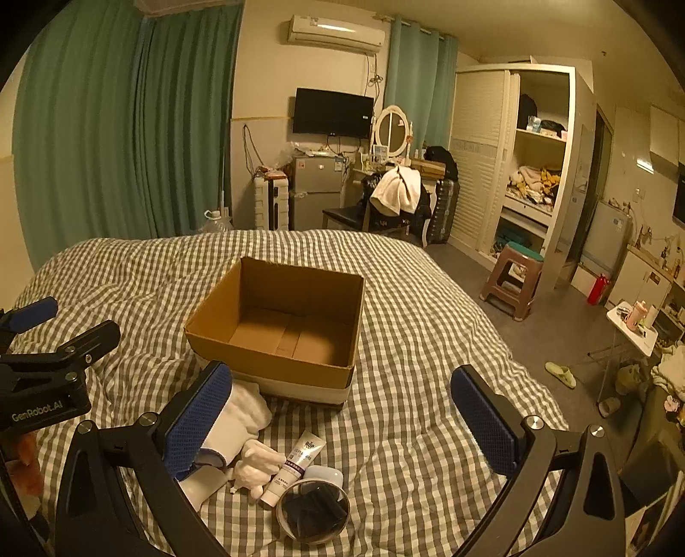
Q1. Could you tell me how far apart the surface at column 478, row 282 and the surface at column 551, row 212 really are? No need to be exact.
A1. about 0.9m

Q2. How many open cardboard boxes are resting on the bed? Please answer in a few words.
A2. One cardboard box.

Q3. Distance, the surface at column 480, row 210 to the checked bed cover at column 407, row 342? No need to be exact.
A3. about 2.3m

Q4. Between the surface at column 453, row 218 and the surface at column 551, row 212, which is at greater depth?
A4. the surface at column 453, row 218

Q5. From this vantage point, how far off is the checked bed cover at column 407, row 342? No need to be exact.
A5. about 0.4m

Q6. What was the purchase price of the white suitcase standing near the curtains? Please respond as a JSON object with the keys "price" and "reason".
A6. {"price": null, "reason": "The purchase price cannot be determined from the photo."}

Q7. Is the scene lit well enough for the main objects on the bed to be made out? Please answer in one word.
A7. Yes

